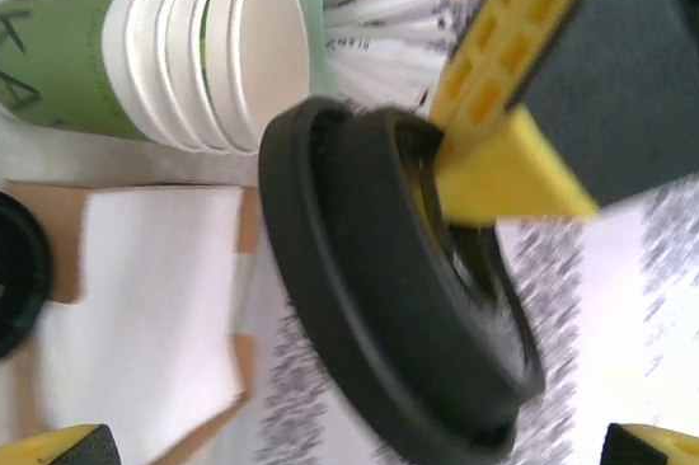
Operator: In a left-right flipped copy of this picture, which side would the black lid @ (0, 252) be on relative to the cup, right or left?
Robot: right
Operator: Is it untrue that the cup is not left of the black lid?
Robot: no
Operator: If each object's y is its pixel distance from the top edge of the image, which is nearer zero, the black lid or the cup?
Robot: the cup
